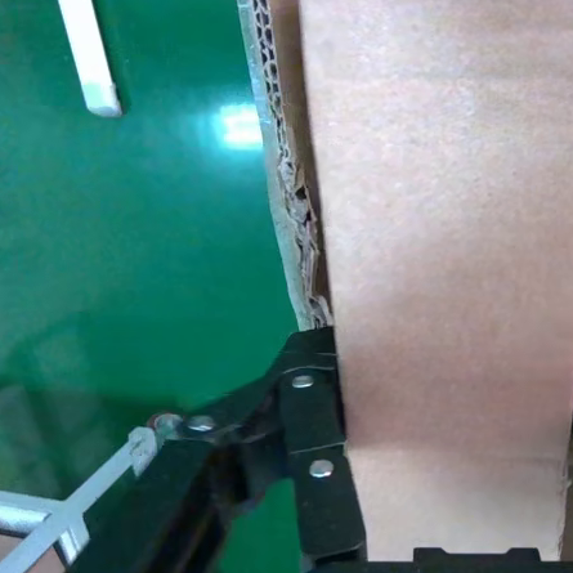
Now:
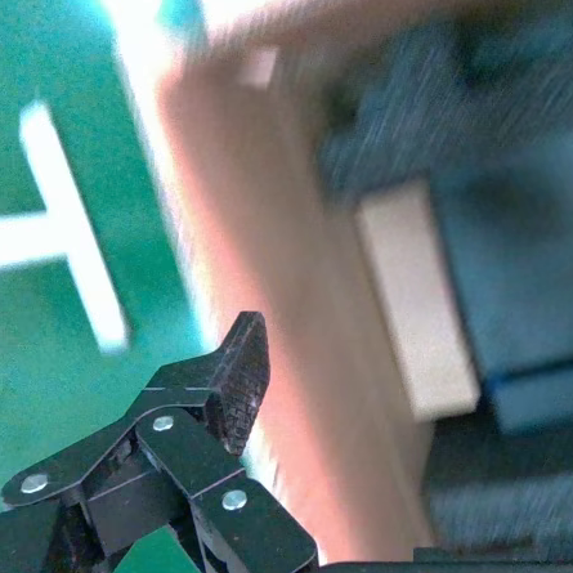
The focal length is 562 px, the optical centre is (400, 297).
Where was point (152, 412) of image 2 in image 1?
on the gripper
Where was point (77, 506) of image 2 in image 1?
on the gripper
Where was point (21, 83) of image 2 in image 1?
out of view
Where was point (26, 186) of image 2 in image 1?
out of view
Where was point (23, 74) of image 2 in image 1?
out of view
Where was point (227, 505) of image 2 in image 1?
on the gripper
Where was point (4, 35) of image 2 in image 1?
out of view
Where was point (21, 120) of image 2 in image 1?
out of view
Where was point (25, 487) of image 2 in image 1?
on the gripper
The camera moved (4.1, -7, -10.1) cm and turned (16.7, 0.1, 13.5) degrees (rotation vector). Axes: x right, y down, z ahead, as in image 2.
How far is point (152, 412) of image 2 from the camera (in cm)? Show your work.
In image 1: it moves with the camera, so can't triangulate
Depth by eye ~ 11.1 cm
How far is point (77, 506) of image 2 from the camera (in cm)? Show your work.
In image 1: it moves with the camera, so can't triangulate
Depth by eye ~ 9.4 cm
